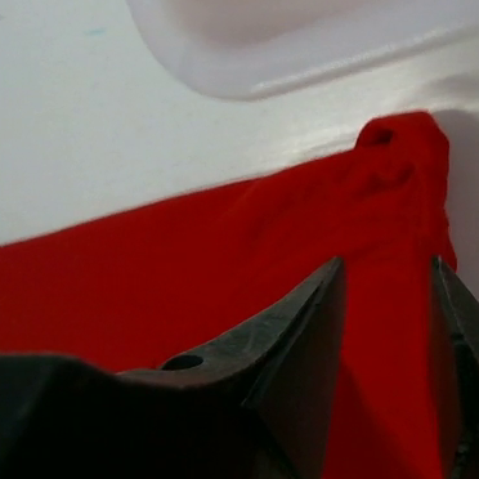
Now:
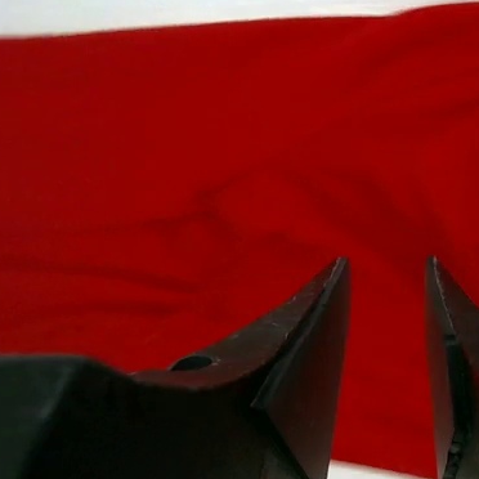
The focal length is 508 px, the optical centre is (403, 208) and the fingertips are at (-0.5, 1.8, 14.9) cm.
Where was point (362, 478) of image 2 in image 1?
out of view
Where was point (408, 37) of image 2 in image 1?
[282, 197]
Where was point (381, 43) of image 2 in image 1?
[265, 203]
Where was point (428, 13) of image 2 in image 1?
[294, 171]
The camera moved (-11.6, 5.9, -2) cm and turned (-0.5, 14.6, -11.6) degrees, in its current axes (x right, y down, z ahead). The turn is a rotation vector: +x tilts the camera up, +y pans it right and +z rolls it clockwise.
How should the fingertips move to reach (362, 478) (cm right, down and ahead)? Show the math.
Match in image 1: out of view, so can't triangulate
Estimated depth: about 28.2 cm
Right of the camera = (x - centre x) * depth / focal length = (362 - 403) * 28.2 / 508 = -2.3 cm
Down from the camera = (y - centre y) * depth / focal length = (478 - 208) * 28.2 / 508 = 15.0 cm
From the fingertips = (right, down, depth) - fingertips = (-2.3, 15.0, 28.2) - (-0.5, 1.8, 14.9) = (-1.8, 13.2, 13.3) cm
Between the fingers? no
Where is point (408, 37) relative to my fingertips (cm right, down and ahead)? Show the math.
Match in image 1: (282, 197)
Lens distortion: small
Corrected for the turn = (282, 197) rotated by (0.5, -14.6, 11.6) degrees = (140, 151)
Disparity in x = 140 - 408 = -268 px
Pixels from centre = 140 - 403 = -263 px
Depth = (focal length * move right - pixels from centre * move ahead) / disparity = (508 * (-11.6) - (-263) * (-2)) / (-268) = (-5892.8 - 526) / (-268) = -6418.8 / (-268) = 24.0 cm
Right of the camera = (x - centre x) * depth / focal length = (408 - 403) * 24.0 / 508 = 0.2 cm
Down from the camera = (y - centre y) * depth / focal length = (37 - 208) * 24.0 / 508 = -8.1 cm
From the fingertips = (right, down, depth) - fingertips = (0.2, -8.1, 24.0) - (-0.5, 1.8, 14.9) = (0.7, -9.9, 9.1) cm
Between the fingers? no
